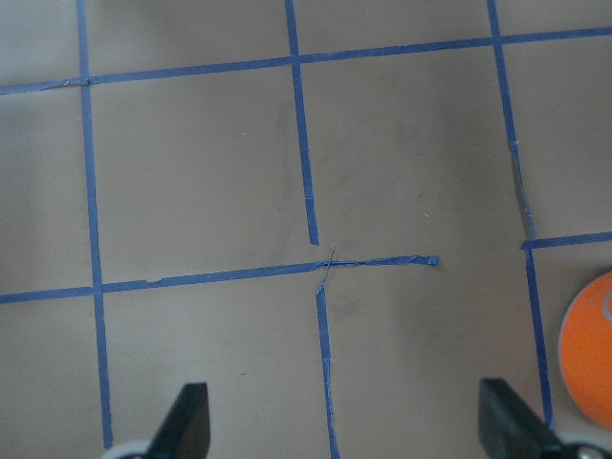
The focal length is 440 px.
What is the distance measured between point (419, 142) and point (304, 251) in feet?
0.588

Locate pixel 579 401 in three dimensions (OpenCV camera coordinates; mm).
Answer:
(288, 180, 468)

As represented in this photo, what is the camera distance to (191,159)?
50.0cm

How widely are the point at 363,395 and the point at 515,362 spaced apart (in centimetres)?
17.2

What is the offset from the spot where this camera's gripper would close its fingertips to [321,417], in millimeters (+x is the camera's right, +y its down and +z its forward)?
(4, 146, 325)

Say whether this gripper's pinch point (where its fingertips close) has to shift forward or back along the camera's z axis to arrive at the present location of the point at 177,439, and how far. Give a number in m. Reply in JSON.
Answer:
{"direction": "back", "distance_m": 0.048}

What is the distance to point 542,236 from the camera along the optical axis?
49.8 centimetres

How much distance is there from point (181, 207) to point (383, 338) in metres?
0.268

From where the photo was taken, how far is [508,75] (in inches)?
20.02

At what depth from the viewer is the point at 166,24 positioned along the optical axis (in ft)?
1.669

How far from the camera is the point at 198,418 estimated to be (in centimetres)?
13.3

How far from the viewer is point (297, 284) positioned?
49.3cm

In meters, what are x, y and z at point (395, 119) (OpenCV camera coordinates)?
(0.100, -0.127, 0.505)

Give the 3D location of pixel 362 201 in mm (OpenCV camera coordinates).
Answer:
(63, -33, 499)

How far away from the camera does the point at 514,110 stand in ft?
1.661

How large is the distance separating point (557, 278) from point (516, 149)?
15.2 cm

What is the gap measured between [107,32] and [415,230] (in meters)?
0.418

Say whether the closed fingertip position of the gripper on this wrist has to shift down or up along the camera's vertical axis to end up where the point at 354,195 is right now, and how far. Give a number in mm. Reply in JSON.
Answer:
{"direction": "up", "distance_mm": 98}

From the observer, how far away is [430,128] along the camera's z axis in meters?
0.504

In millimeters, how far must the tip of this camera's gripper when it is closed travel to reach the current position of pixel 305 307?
333

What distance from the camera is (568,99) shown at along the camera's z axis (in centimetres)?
50.8

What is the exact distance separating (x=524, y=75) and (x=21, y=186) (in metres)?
0.585
